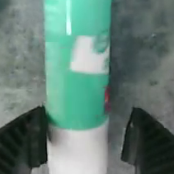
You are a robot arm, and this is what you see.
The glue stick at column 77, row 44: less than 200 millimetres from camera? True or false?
True

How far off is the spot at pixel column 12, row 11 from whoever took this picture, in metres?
About 0.116 metres

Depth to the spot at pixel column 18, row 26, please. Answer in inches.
About 4.6 inches

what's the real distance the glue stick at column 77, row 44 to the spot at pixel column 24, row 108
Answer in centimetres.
About 3.7 centimetres

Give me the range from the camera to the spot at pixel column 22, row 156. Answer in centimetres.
About 10.6 centimetres

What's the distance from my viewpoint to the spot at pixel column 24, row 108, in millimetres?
About 129 millimetres

